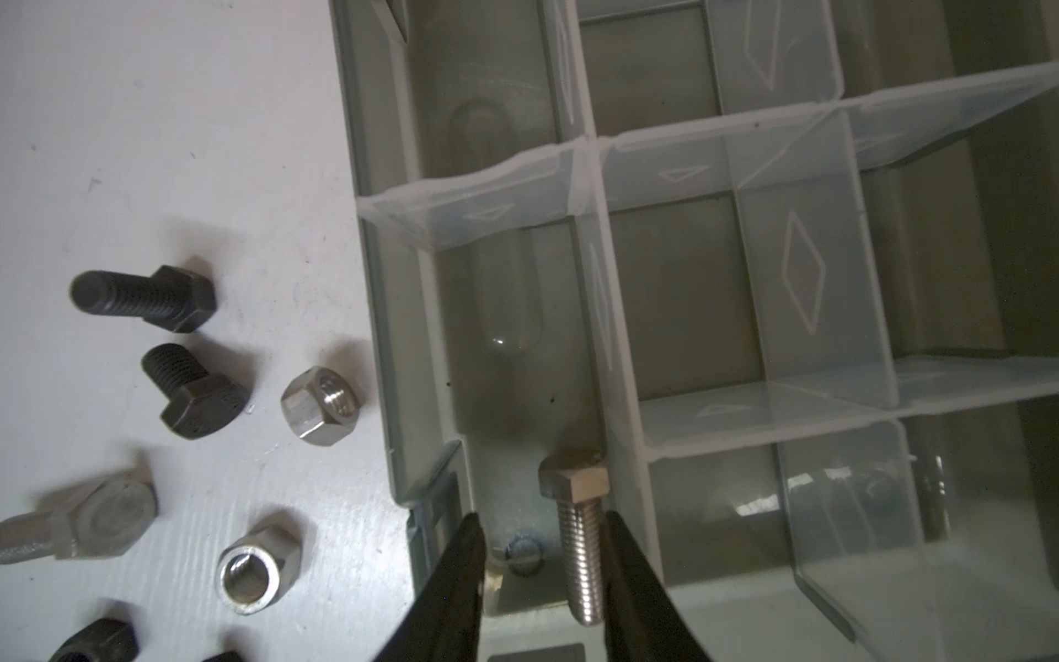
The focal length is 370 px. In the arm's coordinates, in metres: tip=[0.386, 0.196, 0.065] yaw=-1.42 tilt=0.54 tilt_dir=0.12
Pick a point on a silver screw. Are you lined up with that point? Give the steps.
Silver screw: pixel (579, 533)
Where the gripper would land: (536, 479)
Error right in the image ≈ 0.013 m
Error up in the image ≈ -0.013 m
Image right, in the arm's axes = (cos(yaw), sin(yaw)) = (cos(-1.42), sin(-1.42)) = (0.150, -0.989)
Image up, in the arm's axes = (-sin(yaw), cos(yaw)) = (0.989, 0.150)
Move = error right · image right + error up · image up = 0.013 · (0.150, -0.989) + (-0.013) · (0.989, 0.150) = (-0.011, -0.015) m
Goal = tip + move = (0.386, 0.196) + (-0.011, -0.015) = (0.375, 0.181) m
Length of the move = √((-0.011)² + (-0.015)²) = 0.019 m
Lined up (within 0.02 m)? 0.019 < 0.02, so yes
